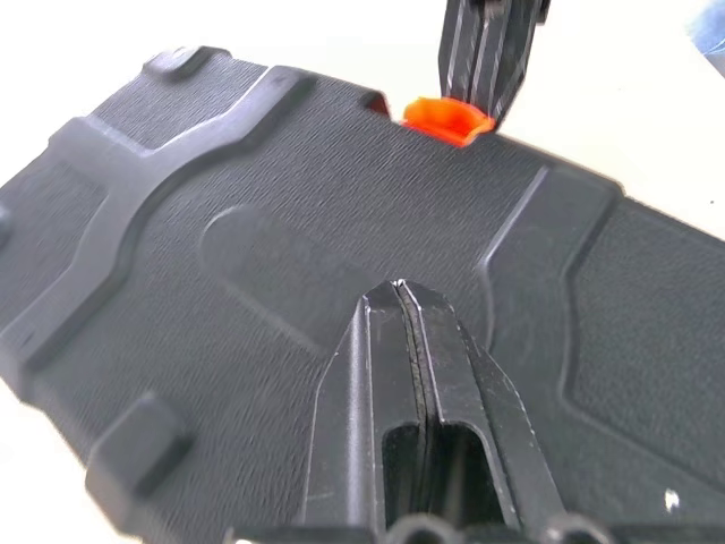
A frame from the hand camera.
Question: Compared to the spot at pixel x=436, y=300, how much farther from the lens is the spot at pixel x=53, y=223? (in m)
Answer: About 0.057 m.

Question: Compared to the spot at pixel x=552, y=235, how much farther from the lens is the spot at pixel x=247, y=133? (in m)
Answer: About 0.028 m.

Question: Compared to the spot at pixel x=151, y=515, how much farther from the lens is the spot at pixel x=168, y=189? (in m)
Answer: About 0.043 m.

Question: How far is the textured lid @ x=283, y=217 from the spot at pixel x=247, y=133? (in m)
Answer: About 0.037 m.

